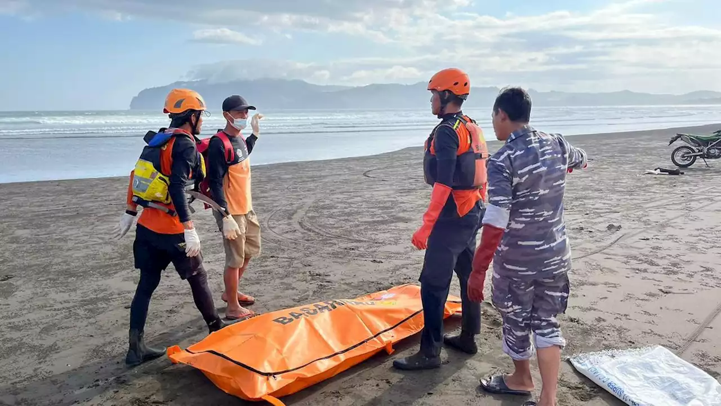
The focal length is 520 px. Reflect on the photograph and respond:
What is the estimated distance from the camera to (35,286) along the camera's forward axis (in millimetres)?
5547

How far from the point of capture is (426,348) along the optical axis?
12.0 feet

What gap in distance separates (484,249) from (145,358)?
2655 mm

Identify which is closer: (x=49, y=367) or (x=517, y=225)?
(x=517, y=225)

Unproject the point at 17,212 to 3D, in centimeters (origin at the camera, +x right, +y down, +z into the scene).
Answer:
(-615, 17, 928)

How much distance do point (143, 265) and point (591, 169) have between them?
41.0 feet

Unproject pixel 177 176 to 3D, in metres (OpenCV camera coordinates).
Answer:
(-1.25, -0.18, 3.54)

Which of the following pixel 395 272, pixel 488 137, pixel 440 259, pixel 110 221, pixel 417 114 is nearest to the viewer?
pixel 440 259

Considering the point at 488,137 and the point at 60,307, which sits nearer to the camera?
the point at 60,307

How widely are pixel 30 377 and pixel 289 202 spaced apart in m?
6.60

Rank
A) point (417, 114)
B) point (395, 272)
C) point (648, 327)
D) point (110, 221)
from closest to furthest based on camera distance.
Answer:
point (648, 327) < point (395, 272) < point (110, 221) < point (417, 114)

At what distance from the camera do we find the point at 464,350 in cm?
389

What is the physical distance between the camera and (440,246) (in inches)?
138

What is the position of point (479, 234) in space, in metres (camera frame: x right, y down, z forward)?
(1.68, 0.44, 7.36)

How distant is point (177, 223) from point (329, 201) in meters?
6.52

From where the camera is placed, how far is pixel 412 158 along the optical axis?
17062 mm

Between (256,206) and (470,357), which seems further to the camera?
(256,206)

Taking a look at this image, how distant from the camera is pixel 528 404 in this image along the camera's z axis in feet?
10.3

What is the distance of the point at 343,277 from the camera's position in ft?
18.7

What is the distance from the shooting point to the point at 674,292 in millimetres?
4961

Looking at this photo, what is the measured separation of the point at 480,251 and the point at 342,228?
529cm

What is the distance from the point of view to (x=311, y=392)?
133 inches

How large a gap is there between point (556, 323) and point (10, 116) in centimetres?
6387
